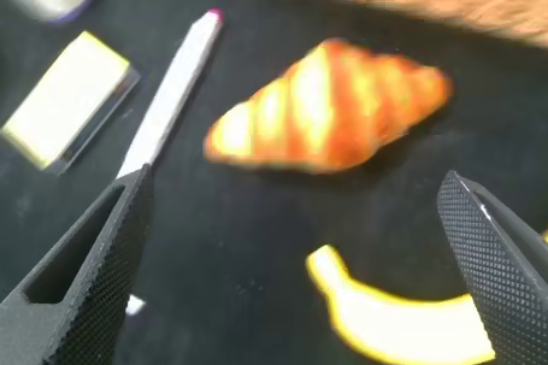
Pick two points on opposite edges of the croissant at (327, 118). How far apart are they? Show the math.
True size ≈ 7.4 cm
Edges: (290, 67), (359, 163)
Size in the image = √((359 - 290)² + (163 - 67)²) = 118 px
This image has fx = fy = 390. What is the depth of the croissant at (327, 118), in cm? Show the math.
Depth = focal length · true size / size in the image = 390 · 7.4 / 118 = 24.5 cm
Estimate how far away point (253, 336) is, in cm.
25.2
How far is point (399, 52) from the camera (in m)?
0.270
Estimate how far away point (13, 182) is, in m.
0.323
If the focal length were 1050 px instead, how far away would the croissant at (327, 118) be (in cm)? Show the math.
Depth = focal length · true size / size in the image = 1050 · 7.4 / 118 = 65.8 cm
